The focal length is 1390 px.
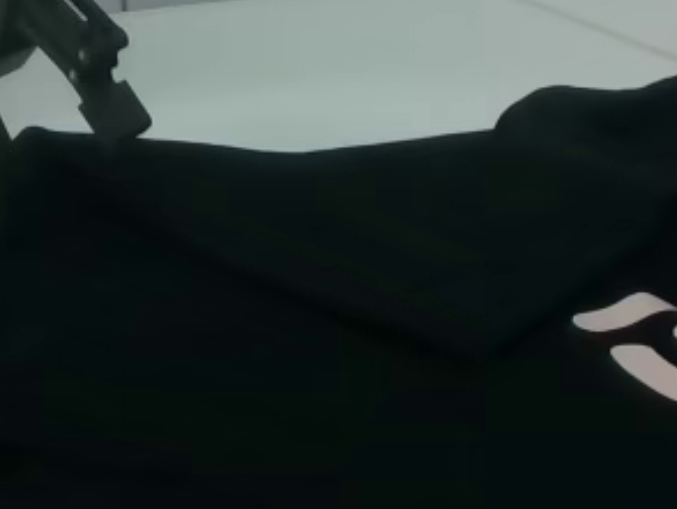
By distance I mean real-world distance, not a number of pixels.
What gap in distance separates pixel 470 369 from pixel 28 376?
0.13m

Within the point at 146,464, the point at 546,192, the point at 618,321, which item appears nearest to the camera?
the point at 146,464

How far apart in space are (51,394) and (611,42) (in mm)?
447

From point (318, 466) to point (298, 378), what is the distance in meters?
0.05

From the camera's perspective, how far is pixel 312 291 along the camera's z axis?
0.46 meters

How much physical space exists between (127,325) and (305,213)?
0.10 metres

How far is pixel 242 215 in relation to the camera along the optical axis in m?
0.51

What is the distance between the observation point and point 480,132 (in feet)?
1.90

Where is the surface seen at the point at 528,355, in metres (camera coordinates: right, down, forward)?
(0.056, 0.030, 0.428)

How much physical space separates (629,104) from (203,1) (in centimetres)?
36.4

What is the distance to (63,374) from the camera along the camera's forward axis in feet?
1.33

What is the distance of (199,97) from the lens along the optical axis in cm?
66.2

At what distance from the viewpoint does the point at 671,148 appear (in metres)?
0.59

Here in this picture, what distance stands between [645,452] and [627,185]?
6.68 inches

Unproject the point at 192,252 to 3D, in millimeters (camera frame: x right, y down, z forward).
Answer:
(-51, -1, 486)

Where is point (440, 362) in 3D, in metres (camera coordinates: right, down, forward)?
(0.030, 0.032, 0.422)

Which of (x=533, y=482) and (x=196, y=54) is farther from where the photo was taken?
(x=196, y=54)

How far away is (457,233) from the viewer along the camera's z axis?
50.0 cm

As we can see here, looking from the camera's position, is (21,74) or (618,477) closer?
(618,477)

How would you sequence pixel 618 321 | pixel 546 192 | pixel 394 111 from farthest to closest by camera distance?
pixel 394 111 > pixel 546 192 > pixel 618 321

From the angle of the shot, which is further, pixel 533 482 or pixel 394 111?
pixel 394 111

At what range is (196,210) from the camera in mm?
510

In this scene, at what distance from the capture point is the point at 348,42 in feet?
2.46
